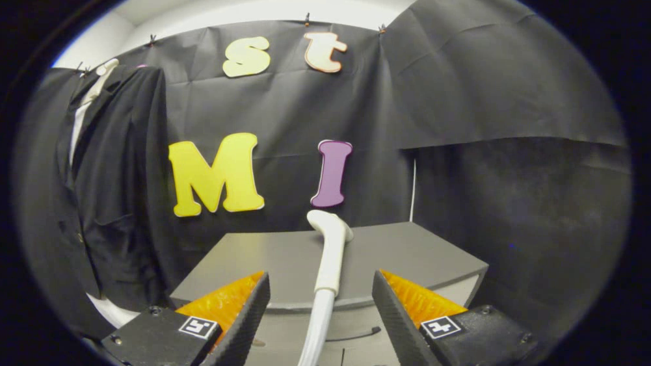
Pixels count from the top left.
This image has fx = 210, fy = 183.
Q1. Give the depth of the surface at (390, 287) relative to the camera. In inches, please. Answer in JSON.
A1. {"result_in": 4.4}

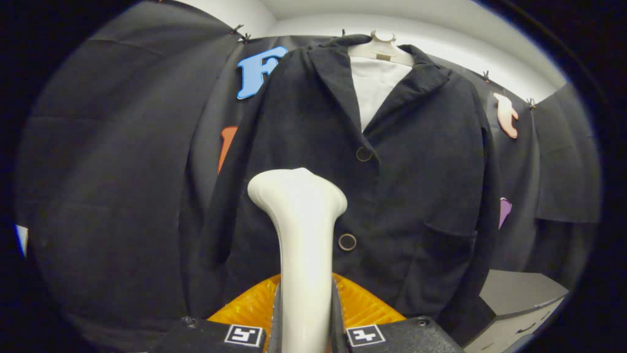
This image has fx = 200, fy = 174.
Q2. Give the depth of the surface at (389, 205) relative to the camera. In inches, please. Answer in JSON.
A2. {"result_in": 9.0}

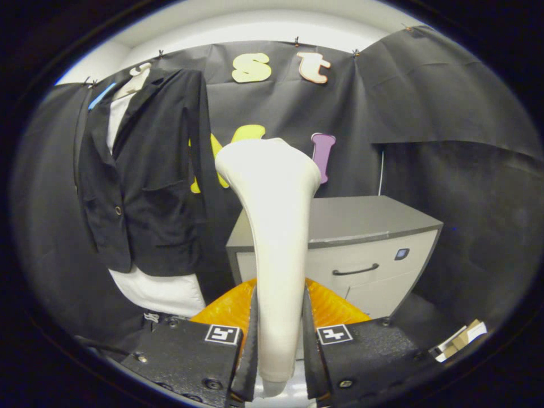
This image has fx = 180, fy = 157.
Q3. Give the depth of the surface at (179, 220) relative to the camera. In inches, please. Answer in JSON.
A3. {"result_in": 13.9}

